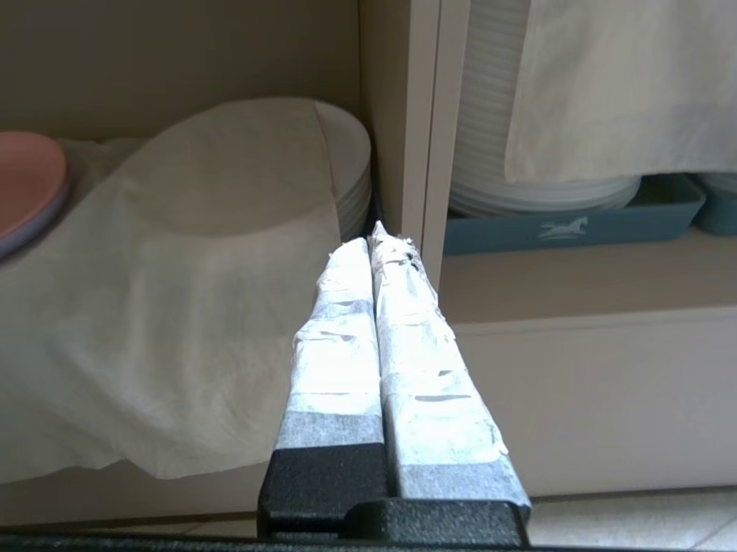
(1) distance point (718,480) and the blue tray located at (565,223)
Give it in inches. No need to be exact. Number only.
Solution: 17
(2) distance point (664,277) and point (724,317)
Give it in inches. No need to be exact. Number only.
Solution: 2
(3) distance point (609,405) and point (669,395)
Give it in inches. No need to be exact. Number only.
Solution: 2
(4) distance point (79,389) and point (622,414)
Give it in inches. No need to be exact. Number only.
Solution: 20
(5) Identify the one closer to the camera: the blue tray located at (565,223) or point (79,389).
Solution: point (79,389)
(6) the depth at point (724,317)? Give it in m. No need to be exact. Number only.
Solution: 0.42
